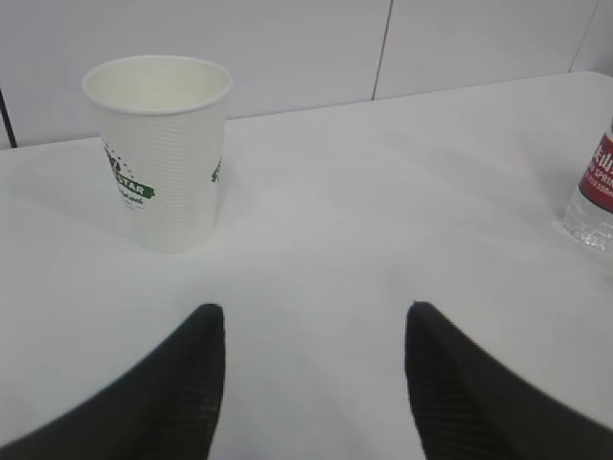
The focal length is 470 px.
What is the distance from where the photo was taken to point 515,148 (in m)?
0.534

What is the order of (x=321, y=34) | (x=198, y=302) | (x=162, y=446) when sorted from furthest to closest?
(x=321, y=34)
(x=198, y=302)
(x=162, y=446)

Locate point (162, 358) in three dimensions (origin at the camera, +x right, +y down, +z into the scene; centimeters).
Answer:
(-2.7, 2.7, 9.0)

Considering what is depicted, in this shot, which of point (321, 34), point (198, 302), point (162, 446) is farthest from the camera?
point (321, 34)

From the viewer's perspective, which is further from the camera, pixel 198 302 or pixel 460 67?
pixel 460 67

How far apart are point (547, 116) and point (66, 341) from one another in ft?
1.974

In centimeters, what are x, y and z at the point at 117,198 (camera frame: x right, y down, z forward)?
(-15.3, -1.3, 38.1)

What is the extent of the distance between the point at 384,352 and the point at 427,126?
1.126 ft

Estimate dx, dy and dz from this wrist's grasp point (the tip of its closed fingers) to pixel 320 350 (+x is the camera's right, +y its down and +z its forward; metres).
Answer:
(0.006, 0.048, 0.159)

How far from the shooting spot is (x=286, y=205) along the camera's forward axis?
0.398 metres

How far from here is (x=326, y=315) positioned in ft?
0.990

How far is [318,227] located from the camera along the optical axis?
378mm

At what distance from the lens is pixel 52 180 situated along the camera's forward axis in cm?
39.3

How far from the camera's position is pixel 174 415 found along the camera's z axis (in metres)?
0.082

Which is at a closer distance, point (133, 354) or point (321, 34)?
point (133, 354)

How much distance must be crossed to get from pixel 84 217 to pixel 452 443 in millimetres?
337

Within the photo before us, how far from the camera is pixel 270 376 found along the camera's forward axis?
0.860 ft

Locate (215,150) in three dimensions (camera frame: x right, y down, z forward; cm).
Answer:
(-6.0, -4.2, 30.8)

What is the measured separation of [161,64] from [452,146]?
329 mm

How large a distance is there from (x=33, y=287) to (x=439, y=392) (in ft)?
0.932

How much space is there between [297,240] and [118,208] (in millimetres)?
143

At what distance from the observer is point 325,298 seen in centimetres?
31.4

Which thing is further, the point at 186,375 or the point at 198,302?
the point at 198,302

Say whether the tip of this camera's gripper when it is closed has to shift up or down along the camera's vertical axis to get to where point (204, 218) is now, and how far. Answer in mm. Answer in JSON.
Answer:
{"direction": "up", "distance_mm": 29}

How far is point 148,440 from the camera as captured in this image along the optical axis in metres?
0.069

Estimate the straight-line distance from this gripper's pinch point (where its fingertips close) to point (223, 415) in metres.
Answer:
0.146

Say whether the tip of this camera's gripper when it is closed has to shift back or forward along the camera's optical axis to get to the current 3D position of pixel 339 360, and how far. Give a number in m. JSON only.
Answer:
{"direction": "forward", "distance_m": 0.154}
